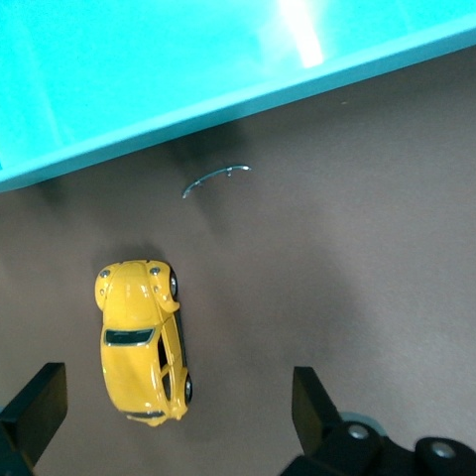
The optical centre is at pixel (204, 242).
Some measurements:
pos of the yellow beetle car relative to cam, x right, y down, z forward, in inches
(-1.3, 2.8, 8.5)
